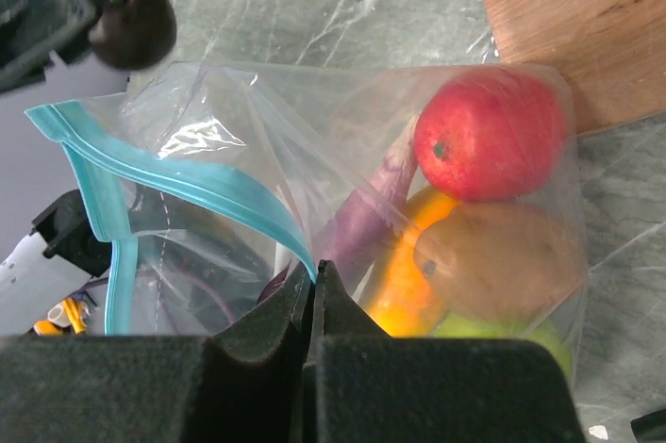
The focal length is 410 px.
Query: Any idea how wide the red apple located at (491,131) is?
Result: 0.083 m
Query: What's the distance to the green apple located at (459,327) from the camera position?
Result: 0.220 m
